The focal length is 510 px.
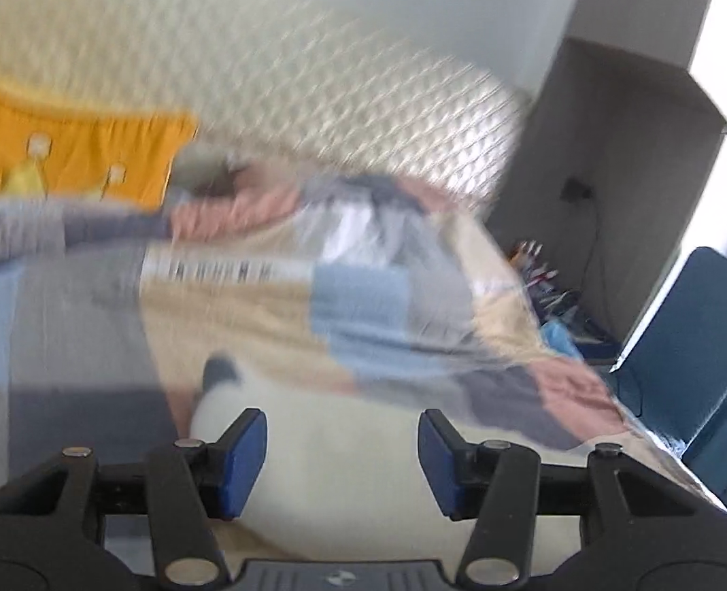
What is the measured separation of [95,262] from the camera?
24.05 inches

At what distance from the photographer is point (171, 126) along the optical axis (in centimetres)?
89.2

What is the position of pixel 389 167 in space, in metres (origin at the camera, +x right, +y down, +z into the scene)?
(0.066, -0.322, 1.258)

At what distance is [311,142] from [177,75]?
34.8 cm

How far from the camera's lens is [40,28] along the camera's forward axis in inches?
29.99

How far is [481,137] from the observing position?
1345mm

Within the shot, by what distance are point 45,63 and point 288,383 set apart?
818 mm

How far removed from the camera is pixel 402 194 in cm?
105.8

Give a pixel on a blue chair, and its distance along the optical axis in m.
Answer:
[698,344], 1.270 m

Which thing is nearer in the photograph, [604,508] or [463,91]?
[604,508]

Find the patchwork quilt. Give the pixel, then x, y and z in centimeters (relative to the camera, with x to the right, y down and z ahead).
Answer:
(4,366), at (-36.4, 7.1, 42.2)

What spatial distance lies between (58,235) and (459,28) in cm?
115.9

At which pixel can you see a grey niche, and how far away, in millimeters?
(617, 162), 1542 millimeters

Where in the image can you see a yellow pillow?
(18, 154)

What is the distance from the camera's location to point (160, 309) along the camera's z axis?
61.2 centimetres

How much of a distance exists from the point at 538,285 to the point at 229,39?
120.0cm

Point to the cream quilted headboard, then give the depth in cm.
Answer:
[276,79], 103.4 cm

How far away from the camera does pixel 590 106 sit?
4.883ft

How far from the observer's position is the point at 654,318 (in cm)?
141.1

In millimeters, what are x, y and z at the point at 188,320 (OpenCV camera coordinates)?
(-219, 31, 616)

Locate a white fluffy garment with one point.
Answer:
[345, 508]

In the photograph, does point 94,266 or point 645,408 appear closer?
point 94,266

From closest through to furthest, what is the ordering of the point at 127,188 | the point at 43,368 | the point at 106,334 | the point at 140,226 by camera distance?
the point at 43,368, the point at 106,334, the point at 140,226, the point at 127,188
